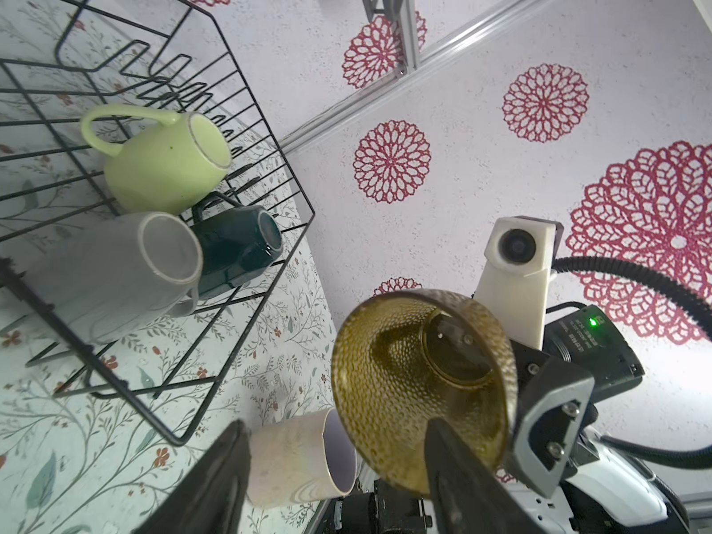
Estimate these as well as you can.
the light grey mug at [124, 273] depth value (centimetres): 18.0
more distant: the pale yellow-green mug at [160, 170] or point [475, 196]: point [475, 196]
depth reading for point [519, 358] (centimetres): 18.1
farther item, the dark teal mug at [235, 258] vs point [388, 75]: point [388, 75]
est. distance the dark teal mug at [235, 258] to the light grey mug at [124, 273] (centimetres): 12.7
